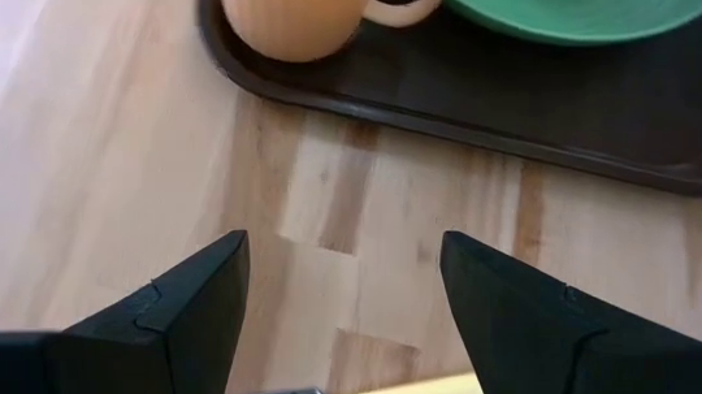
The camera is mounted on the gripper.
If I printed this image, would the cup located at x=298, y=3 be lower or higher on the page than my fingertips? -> Higher
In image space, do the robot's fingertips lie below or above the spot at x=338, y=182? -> Below
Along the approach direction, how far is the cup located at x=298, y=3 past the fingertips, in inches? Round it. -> 4 in
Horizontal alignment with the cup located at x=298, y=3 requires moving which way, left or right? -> Left
